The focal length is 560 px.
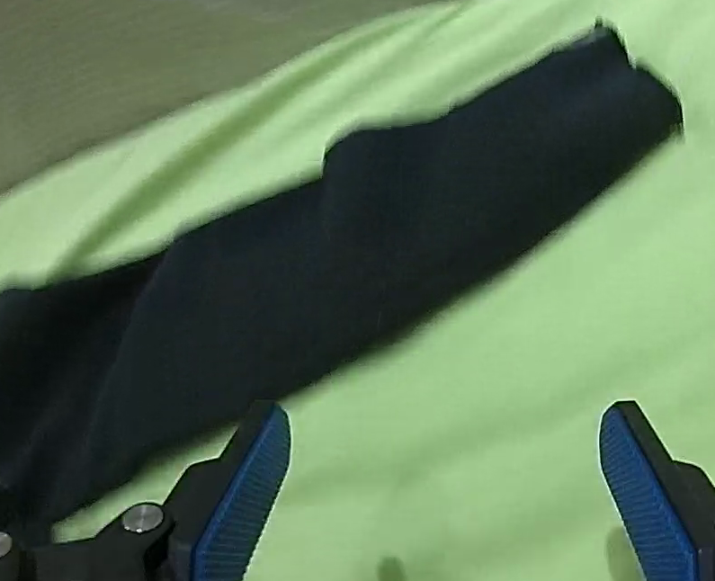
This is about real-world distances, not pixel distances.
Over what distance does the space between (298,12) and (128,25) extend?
0.133 m

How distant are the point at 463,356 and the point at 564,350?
40 millimetres

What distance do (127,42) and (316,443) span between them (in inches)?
12.94

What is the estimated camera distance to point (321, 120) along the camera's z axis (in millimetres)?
320

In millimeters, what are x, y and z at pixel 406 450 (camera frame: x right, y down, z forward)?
(18, 61, 206)

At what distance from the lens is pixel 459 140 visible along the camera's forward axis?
0.264m

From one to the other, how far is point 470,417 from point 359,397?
4.8 cm

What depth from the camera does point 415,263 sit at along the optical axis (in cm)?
24.2

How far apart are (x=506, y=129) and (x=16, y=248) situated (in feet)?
1.276

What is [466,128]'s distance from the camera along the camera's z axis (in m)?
0.266

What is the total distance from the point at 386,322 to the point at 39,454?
0.230m

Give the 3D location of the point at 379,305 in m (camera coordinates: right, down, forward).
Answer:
(0.010, 0.006, 0.241)

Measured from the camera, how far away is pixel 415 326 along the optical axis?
0.231m

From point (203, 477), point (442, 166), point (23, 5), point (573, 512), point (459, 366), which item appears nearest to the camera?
point (203, 477)

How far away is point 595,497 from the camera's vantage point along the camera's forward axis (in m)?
0.168

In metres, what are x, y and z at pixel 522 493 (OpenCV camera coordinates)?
(0.056, 0.072, 0.179)

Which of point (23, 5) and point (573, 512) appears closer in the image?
point (573, 512)

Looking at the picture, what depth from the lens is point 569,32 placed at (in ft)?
0.900

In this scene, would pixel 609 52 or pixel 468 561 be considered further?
pixel 609 52

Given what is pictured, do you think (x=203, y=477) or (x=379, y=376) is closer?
(x=203, y=477)

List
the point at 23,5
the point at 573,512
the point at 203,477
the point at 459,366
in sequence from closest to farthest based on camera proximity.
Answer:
the point at 203,477 → the point at 573,512 → the point at 459,366 → the point at 23,5

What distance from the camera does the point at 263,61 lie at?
37.4cm

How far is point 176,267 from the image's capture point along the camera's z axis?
303 millimetres
